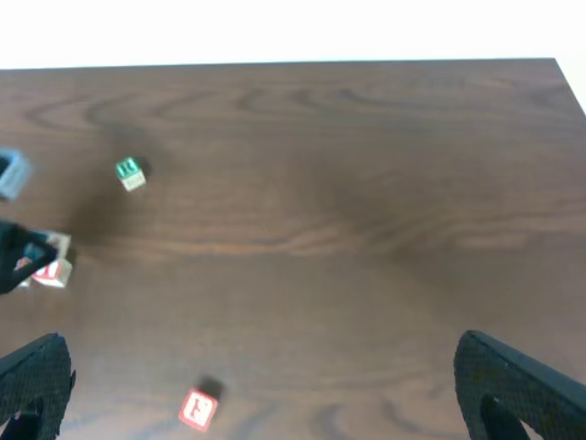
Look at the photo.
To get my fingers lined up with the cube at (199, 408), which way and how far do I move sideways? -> left by 61 millimeters
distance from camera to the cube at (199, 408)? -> 413 millimeters
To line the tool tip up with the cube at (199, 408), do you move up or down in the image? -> down
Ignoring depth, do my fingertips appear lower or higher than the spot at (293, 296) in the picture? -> lower
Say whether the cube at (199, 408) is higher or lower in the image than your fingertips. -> lower
